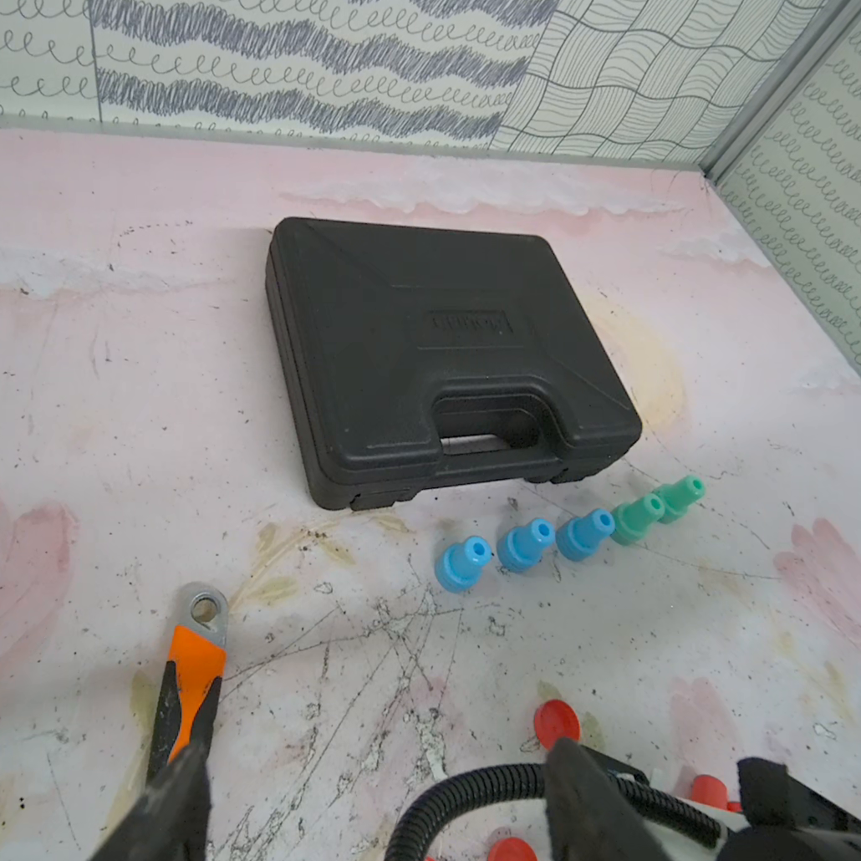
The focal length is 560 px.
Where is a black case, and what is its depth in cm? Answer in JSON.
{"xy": [436, 338], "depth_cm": 36.6}
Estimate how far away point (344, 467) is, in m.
0.31
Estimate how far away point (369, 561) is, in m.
0.35
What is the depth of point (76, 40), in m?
0.43
